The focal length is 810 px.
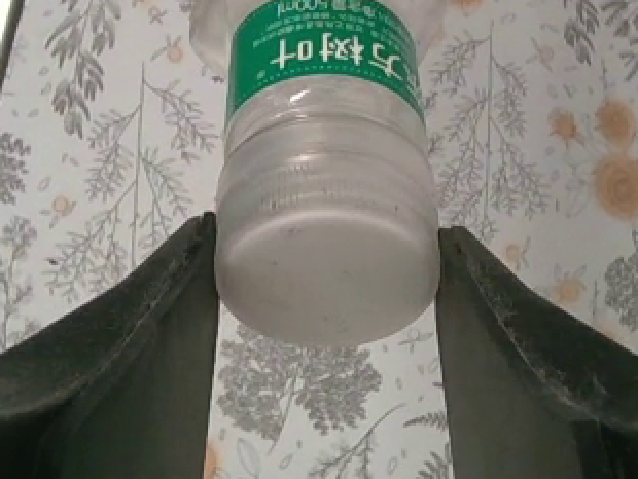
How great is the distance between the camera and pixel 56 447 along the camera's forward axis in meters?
0.07

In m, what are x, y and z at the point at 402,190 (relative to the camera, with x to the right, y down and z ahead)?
(0.014, -0.009, 0.140)

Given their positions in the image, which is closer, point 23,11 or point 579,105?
point 23,11

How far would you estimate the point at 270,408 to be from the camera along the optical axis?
1.489ft

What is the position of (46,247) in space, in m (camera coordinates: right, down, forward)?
(-0.146, 0.004, 0.439)

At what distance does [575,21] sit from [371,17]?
1.327ft

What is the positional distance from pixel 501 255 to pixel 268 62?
35.8 centimetres

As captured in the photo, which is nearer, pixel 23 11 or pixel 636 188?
pixel 23 11

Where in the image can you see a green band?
(305, 66)

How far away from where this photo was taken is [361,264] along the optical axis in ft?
0.45

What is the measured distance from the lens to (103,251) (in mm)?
445

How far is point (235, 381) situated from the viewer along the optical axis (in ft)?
1.48

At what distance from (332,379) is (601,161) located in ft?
0.72

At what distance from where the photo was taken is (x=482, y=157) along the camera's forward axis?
496 mm

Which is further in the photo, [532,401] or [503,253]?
[503,253]

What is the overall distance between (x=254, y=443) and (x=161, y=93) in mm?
200

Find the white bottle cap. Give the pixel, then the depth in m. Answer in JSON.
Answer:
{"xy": [322, 249], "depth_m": 0.135}

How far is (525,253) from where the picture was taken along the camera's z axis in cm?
49.4

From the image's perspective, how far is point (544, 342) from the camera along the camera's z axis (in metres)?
0.09
